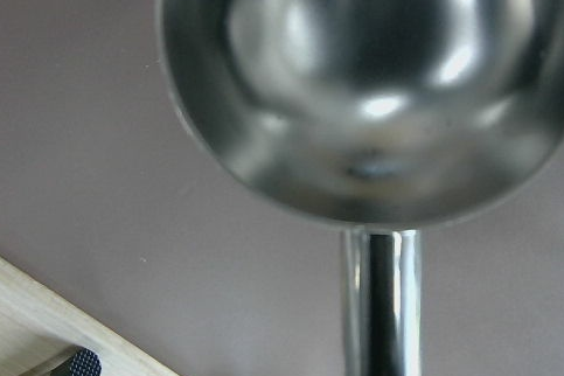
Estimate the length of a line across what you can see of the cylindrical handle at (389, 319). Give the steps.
Real size ≈ 1.6 cm
Opposite edges: (345, 319), (419, 319)
Size in the image = 419 - 345 = 74 px
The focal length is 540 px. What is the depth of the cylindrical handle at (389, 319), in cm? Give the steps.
Depth = focal length × real size / size in the image = 540 × 1.6 / 74 = 11.7 cm
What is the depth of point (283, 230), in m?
0.423
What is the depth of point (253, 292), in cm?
46.4
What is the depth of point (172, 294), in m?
0.465
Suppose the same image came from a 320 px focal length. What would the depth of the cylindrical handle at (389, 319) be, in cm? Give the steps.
Depth = focal length × real size / size in the image = 320 × 1.6 / 74 = 6.9 cm
